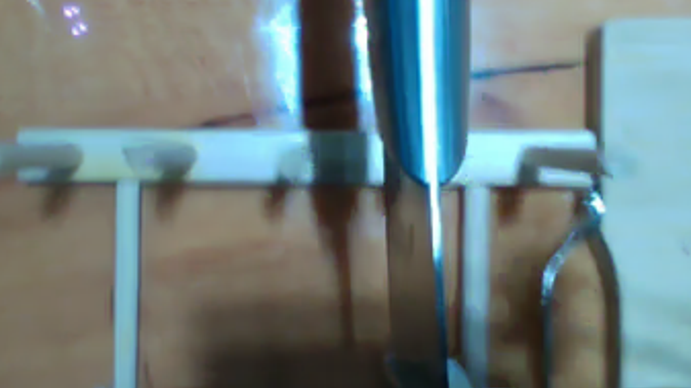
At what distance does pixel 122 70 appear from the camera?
35.3cm

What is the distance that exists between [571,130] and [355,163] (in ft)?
0.272

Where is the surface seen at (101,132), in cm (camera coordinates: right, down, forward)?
(-9.3, -2.3, 34.6)

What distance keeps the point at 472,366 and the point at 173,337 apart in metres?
0.115

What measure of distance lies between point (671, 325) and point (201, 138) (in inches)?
7.23

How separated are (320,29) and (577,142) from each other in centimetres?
10.3

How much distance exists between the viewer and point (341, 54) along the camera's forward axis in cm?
35.6

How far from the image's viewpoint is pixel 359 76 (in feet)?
1.168

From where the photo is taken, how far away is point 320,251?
0.359m

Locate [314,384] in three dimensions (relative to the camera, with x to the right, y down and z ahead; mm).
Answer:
(-12, 74, 361)

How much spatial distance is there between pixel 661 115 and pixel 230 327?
17.7 cm

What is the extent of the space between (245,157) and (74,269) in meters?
0.082

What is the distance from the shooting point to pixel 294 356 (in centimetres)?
36.0

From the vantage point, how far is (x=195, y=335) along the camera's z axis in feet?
1.177

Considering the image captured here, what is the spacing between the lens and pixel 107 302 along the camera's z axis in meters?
0.357

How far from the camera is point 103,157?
0.336m

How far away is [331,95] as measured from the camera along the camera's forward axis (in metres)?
0.356

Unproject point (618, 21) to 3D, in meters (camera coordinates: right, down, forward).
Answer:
(0.097, -0.062, 0.342)
